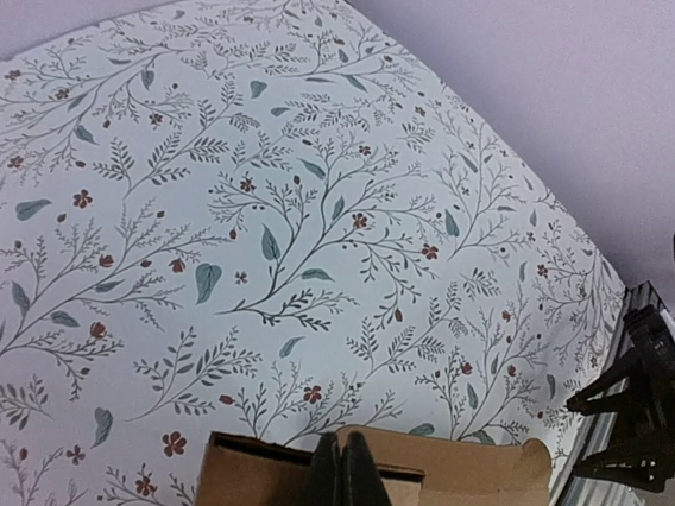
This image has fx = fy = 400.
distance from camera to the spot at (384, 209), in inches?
15.3 inches

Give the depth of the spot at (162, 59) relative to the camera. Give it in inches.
14.8 inches

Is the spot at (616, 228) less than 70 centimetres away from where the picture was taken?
Yes

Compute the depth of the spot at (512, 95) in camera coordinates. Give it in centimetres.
54.6 centimetres

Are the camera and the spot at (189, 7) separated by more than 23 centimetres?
Yes

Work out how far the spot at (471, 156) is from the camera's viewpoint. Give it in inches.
19.0 inches

